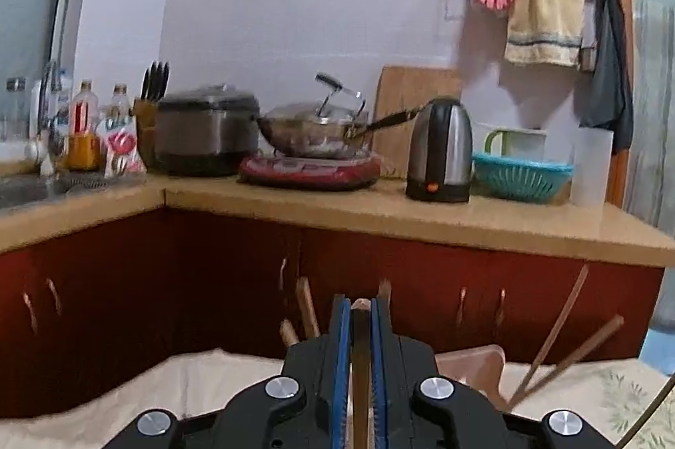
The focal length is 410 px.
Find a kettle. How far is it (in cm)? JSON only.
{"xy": [440, 151], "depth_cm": 84.9}
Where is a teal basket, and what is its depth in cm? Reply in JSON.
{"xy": [510, 178], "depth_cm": 96.0}
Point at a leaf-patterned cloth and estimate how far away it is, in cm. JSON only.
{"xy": [669, 448], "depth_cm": 34.8}
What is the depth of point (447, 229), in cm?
71.6
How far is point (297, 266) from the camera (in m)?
0.817
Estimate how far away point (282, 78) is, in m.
1.355
